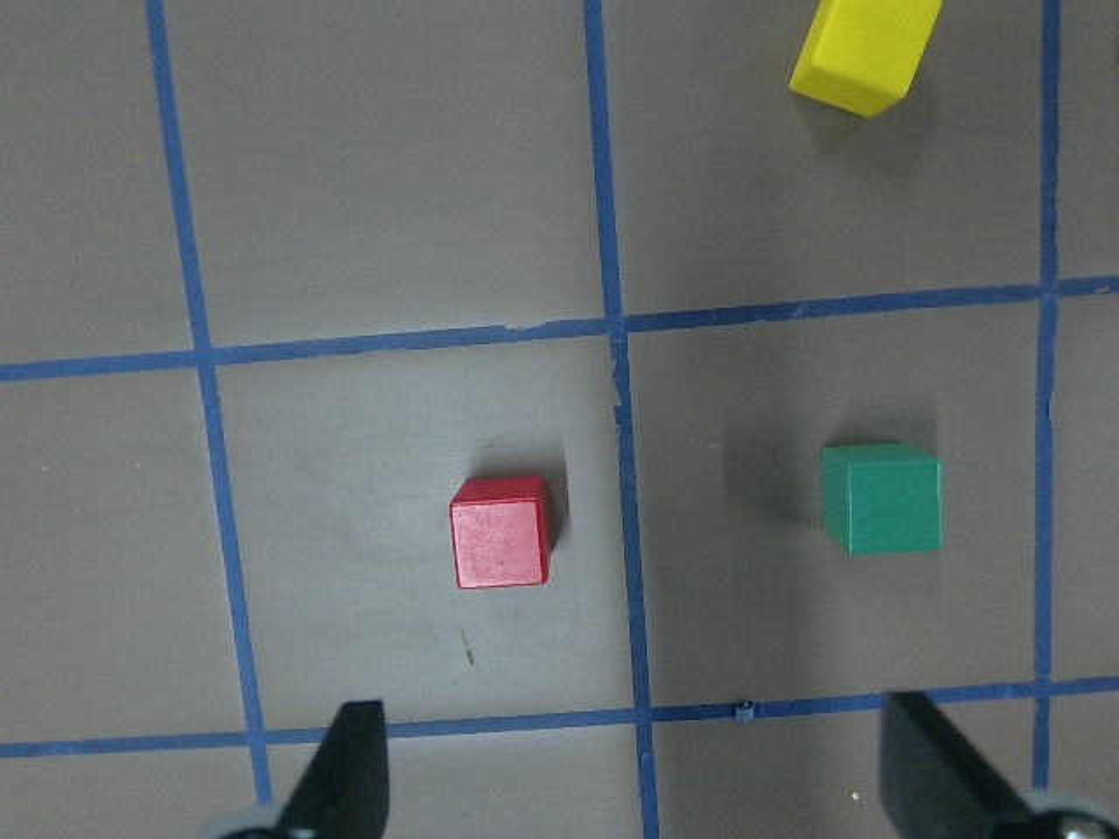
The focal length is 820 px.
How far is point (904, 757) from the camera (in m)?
0.13
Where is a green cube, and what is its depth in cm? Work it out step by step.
Position in the image: (883, 506)
Edge pixels: (825, 501), (942, 496)
Apparent span = √((942 - 825)² + (501 - 496)²) = 117 px
True span ≈ 6.1 cm
Distance = focal length × true span / apparent span = 820 × 6.1 / 117 = 42.8 cm
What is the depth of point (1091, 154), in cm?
43.5
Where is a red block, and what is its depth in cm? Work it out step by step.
Position in the image: (499, 514)
Edge pixels: (453, 535), (547, 529)
Apparent span = √((547 - 453)² + (535 - 529)²) = 94 px
True span ≈ 5.0 cm
Distance = focal length × true span / apparent span = 820 × 5.0 / 94 = 43.6 cm
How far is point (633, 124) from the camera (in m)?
0.44
